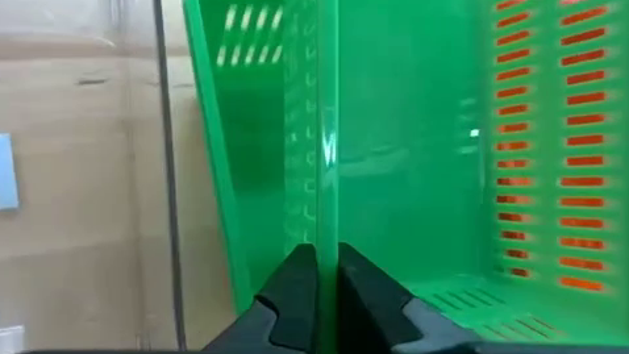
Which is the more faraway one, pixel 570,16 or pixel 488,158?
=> As for pixel 570,16 and pixel 488,158, the farther away is pixel 488,158.
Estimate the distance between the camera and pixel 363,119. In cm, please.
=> The distance from the camera to pixel 363,119 comes out to 18.1 centimetres.
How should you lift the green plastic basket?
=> Grip its rim firmly and lift slowly so it doesn't tip or slip.
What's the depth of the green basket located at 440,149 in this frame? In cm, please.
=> The depth of the green basket located at 440,149 is 19.4 centimetres.
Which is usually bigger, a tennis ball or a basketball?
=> A basketball.
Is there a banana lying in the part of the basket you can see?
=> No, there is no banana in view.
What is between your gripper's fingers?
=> The edge of a green basket.
